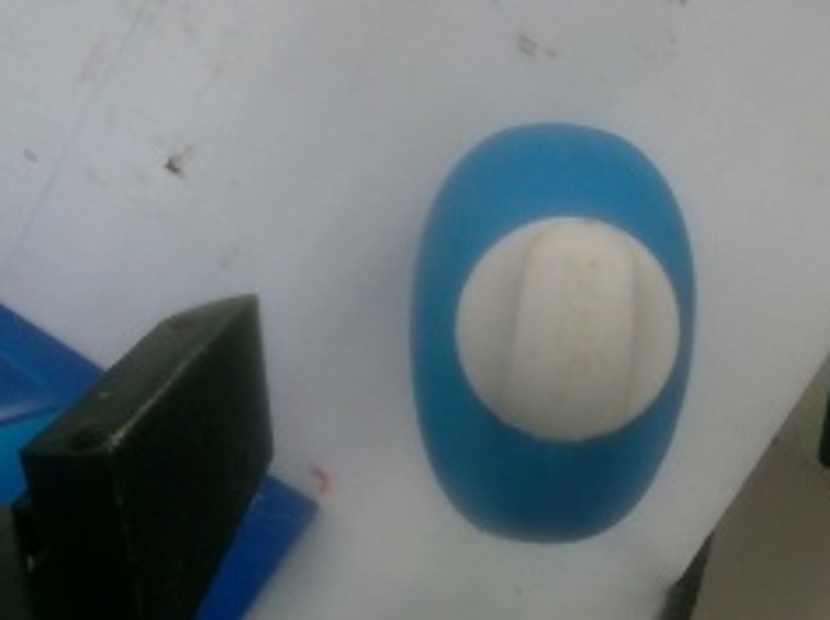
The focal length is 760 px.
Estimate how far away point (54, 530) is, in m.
0.072
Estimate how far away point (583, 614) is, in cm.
30.9
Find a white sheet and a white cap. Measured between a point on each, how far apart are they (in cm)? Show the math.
White sheet: at (257, 54), depth ≈ 29.2 cm
White cap: at (569, 324), depth ≈ 10.1 cm
Offset in the image plane ≈ 14.0 cm
Depth offset = 29.2 - 10.1 = 19.1 cm
Distance = √(offset in the image plane² + depth offset²) = √(14.0² + 19.1²) = 23.7 cm
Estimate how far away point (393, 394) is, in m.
0.302
